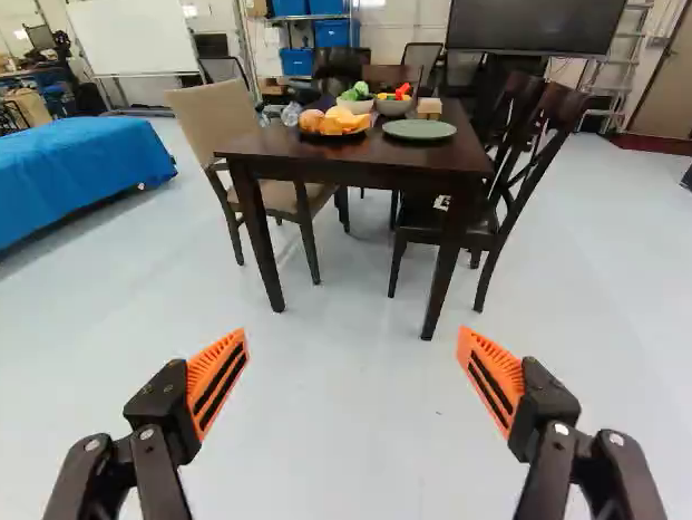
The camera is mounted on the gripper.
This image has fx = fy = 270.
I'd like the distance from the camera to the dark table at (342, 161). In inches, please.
28.1
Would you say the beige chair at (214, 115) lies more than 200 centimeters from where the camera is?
No.
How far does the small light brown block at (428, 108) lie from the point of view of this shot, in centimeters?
105.7
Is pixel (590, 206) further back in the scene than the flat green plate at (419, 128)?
Yes.
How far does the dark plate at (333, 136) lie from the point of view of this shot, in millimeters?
899
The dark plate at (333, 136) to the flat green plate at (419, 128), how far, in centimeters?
29.7
